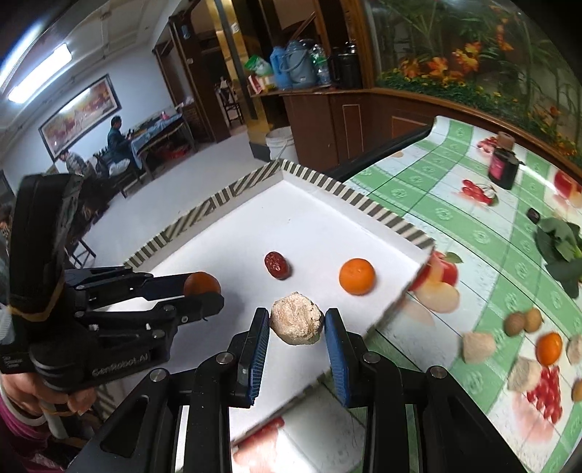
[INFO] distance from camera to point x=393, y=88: 87 centimetres
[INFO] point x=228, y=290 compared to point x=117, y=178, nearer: point x=228, y=290
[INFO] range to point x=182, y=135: 299 centimetres
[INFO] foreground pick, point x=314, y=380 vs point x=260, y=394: point x=314, y=380
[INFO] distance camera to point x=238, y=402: 6 centimetres
